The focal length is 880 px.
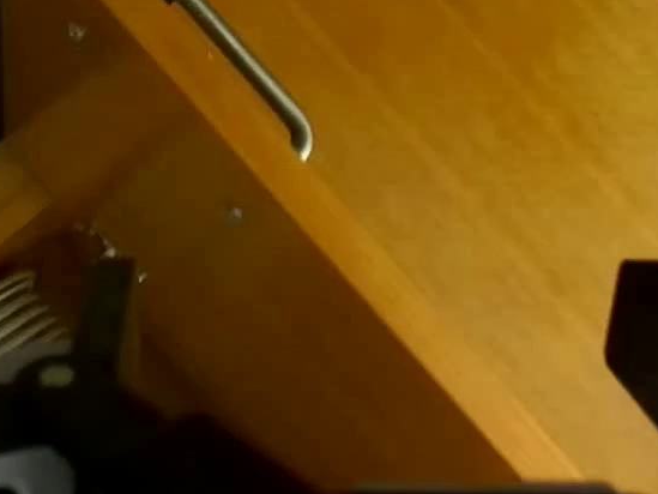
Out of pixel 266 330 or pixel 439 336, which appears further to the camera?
pixel 266 330

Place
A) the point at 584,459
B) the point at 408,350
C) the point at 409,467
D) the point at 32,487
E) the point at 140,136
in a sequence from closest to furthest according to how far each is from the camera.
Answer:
1. the point at 32,487
2. the point at 408,350
3. the point at 140,136
4. the point at 409,467
5. the point at 584,459

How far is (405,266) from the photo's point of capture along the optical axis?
0.635 meters

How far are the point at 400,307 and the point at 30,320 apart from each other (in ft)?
1.317

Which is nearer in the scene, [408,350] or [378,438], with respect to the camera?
[408,350]

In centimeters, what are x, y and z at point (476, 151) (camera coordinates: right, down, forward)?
(10.7, -7.1, 66.3)

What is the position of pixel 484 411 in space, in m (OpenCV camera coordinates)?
(0.052, 0.055, 0.310)

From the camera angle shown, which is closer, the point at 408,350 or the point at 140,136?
the point at 408,350

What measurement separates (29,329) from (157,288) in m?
0.157

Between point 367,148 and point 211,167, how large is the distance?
32.2 cm

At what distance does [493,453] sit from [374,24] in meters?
0.412

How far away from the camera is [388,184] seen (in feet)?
2.096

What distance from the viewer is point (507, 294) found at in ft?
2.144

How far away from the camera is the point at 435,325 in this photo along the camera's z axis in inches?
12.18

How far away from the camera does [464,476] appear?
0.351 m

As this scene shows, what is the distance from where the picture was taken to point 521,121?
0.678 meters

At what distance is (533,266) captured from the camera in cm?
66.2

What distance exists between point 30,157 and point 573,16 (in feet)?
1.412

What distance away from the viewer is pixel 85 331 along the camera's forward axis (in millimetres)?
125

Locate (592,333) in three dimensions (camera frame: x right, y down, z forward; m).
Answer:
(0.187, 0.061, 0.667)

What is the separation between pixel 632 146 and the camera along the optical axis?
2.302 ft

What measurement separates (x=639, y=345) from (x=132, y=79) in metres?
0.221

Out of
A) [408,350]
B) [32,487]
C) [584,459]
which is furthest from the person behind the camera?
[584,459]
